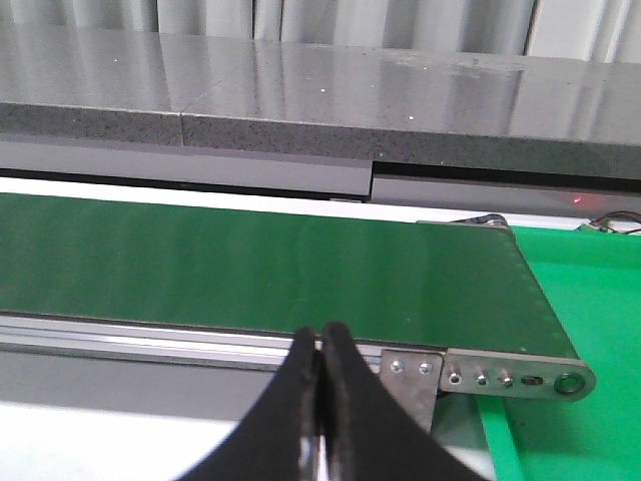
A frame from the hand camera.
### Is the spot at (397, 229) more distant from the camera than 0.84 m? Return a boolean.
false

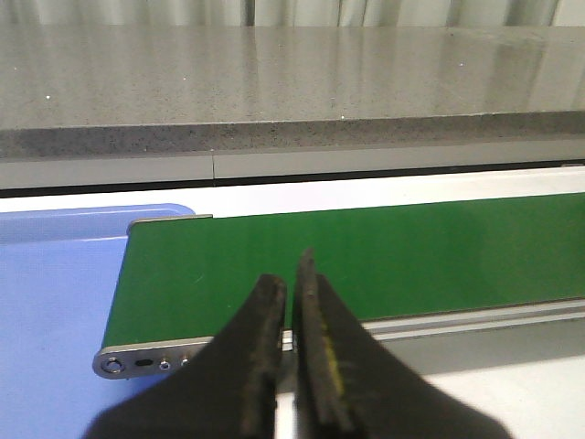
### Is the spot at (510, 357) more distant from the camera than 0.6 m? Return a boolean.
false

